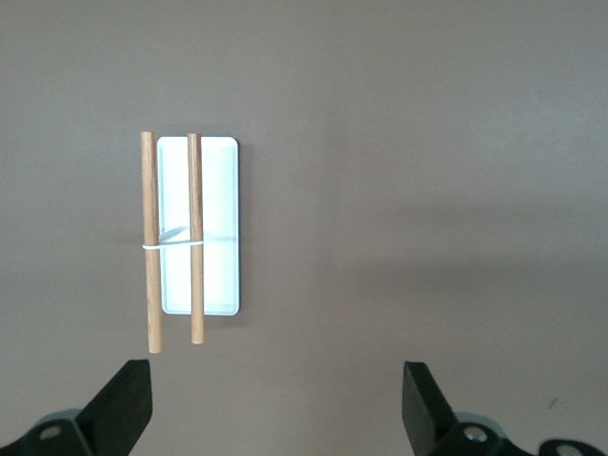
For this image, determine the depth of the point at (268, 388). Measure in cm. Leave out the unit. 61
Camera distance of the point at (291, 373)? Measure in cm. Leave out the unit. 61
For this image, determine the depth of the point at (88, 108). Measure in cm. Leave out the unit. 57
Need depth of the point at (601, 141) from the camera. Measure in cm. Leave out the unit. 56
